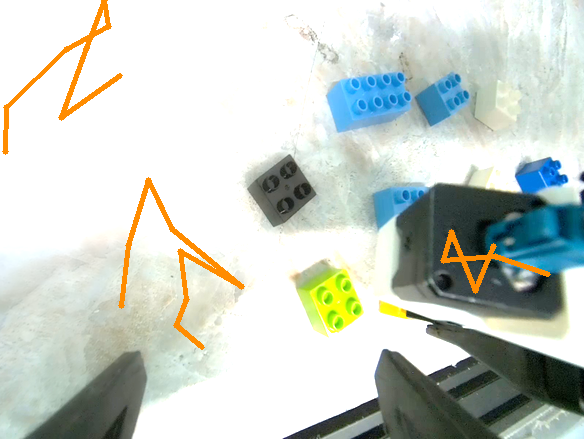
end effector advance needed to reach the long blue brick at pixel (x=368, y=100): 15.0 centimeters
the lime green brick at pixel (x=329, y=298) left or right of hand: right
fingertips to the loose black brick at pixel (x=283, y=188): 9.8 centimeters
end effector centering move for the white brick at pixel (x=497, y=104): right by 24.0 centimeters, up by 7.7 centimeters
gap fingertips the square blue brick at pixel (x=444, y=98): 26.2 centimeters
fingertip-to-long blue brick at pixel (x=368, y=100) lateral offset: right by 8.6 centimeters
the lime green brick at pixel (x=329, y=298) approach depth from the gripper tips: 5.8 centimeters
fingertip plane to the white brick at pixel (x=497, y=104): 20.8 centimeters
